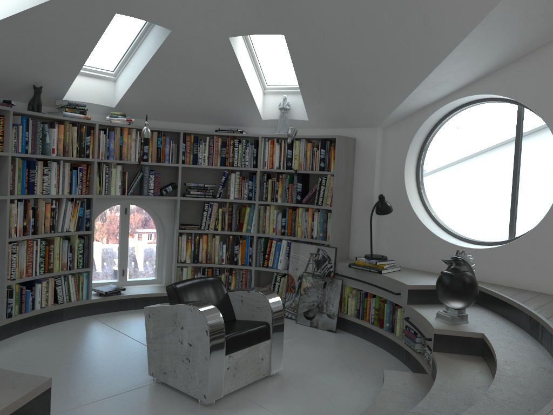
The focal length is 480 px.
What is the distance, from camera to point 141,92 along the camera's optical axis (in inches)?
206

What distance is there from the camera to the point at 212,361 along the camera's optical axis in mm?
3213

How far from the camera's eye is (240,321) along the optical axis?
3844 millimetres

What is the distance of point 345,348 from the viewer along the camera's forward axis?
4510 millimetres

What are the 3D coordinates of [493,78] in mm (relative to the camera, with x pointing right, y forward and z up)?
(2025, 4471, 1069)

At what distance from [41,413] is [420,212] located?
4050mm

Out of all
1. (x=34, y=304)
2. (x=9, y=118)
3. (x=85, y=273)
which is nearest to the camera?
(x=9, y=118)

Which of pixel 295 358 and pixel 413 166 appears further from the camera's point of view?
pixel 413 166

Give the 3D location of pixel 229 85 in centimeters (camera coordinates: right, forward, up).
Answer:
(-52, 528, 119)

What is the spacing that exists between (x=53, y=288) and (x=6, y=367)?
1157mm

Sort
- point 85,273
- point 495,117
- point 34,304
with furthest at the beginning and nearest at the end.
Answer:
point 495,117, point 85,273, point 34,304

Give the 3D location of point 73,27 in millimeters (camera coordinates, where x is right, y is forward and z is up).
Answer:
(-1722, 4064, 1407)

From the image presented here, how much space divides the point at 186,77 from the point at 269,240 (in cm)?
204

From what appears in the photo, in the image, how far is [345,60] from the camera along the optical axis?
14.7 feet

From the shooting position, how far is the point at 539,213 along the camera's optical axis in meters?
37.0

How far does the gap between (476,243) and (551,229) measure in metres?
0.80

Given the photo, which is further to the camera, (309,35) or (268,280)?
(268,280)

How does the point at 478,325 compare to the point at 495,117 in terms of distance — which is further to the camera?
the point at 495,117

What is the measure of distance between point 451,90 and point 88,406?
4.08 meters

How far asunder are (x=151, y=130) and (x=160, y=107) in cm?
29

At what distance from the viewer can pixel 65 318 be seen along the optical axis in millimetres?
4865

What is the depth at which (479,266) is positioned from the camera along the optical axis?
454 cm

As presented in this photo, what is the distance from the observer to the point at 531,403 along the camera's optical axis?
238cm
